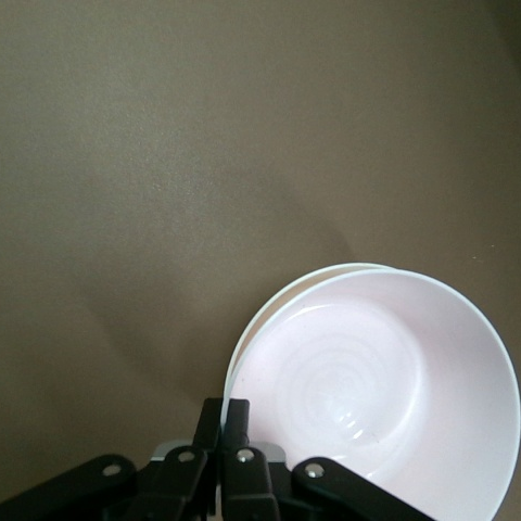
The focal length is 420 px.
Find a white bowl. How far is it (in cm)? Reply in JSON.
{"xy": [377, 371], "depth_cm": 19.6}
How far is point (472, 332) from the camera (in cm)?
16.7
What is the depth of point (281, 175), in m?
0.213
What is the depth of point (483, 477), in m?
0.165
